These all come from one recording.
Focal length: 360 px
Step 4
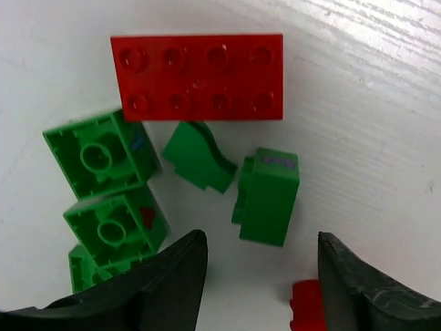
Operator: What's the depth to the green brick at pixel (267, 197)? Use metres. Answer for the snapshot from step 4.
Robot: About 0.144 meters.
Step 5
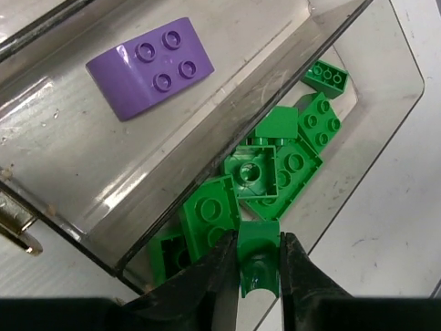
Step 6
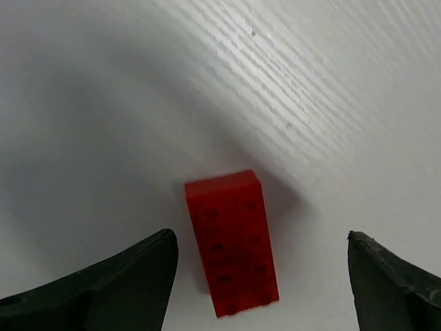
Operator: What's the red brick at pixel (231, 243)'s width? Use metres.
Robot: About 0.031 meters across.
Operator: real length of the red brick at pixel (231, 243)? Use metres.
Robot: 0.065 meters.
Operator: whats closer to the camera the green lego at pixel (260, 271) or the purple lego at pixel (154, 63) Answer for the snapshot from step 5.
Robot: It's the green lego.
